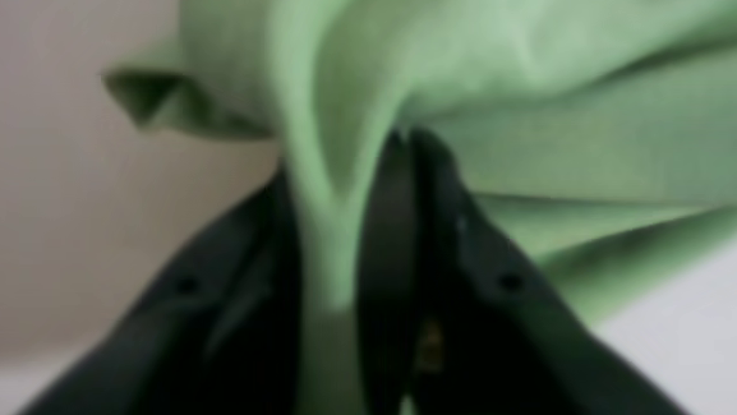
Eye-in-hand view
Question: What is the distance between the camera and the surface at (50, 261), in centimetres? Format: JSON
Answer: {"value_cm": 19.4}

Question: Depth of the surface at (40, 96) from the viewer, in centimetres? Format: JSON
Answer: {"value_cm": 19.5}

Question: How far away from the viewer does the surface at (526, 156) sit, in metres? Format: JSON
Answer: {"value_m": 0.152}

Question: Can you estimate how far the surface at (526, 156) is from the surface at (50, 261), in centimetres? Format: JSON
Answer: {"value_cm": 13.4}

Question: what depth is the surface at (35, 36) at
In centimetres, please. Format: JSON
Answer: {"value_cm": 19.6}

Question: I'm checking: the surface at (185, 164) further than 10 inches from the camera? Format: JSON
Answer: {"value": false}

